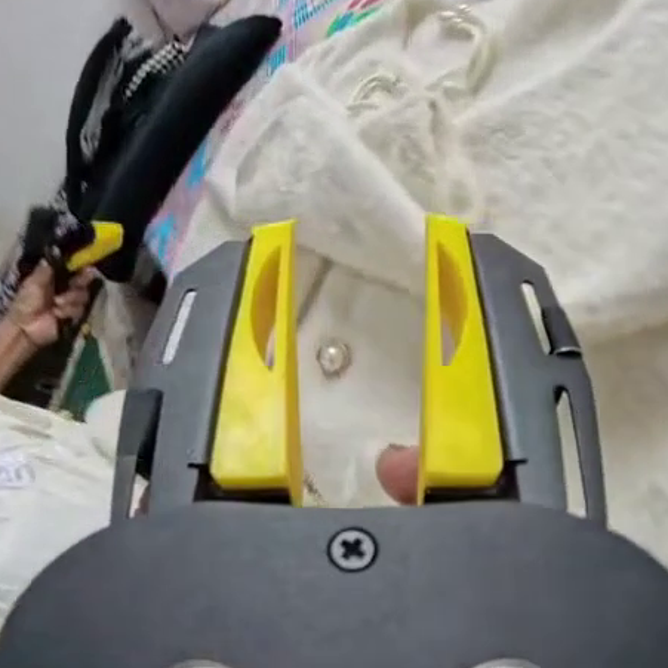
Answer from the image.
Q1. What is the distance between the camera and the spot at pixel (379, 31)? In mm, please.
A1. From the lens, the spot at pixel (379, 31) is about 416 millimeters away.

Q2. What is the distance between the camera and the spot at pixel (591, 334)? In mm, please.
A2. Measured from the camera, the spot at pixel (591, 334) is 185 millimeters away.

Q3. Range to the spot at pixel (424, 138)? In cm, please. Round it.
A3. The spot at pixel (424, 138) is at a depth of 28 centimeters.

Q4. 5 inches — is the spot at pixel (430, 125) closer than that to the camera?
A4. No

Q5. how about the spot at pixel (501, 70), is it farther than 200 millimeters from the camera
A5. Yes

